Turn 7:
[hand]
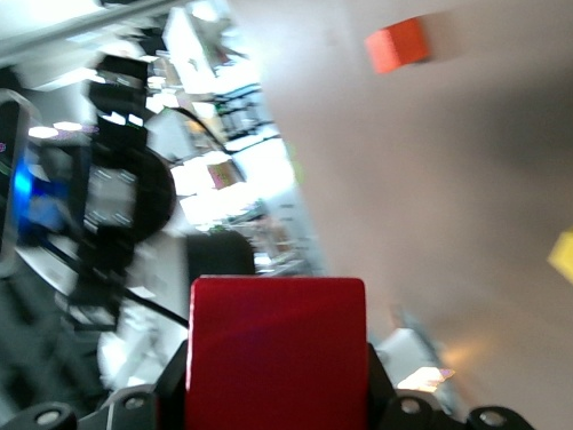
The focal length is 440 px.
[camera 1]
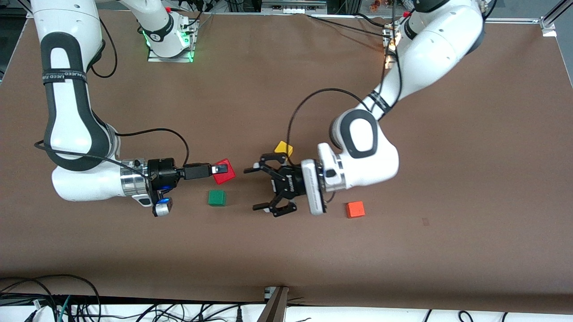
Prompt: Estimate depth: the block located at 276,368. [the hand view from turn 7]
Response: 0.119 m

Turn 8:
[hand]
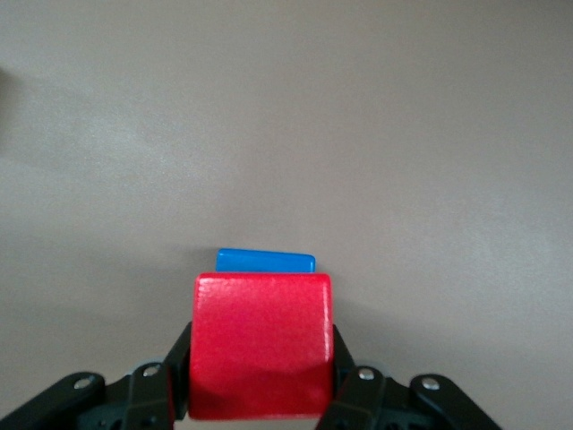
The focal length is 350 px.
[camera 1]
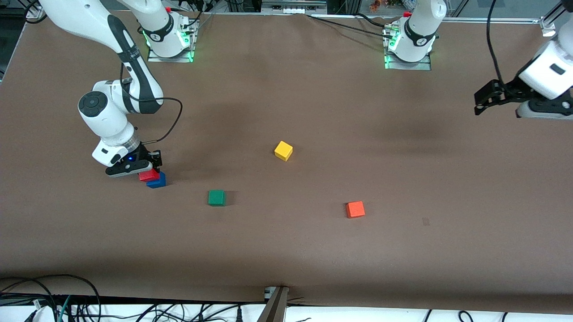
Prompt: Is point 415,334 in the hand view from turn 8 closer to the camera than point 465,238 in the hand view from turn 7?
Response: yes

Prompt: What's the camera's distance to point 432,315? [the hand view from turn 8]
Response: 0.224 m

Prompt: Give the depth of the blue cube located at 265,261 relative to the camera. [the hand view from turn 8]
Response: 0.175 m

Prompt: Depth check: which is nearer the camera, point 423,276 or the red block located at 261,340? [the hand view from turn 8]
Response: the red block located at 261,340

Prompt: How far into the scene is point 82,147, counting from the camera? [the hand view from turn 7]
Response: 0.241 m

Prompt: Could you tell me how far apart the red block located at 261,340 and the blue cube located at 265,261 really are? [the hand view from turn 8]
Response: 0.060 m

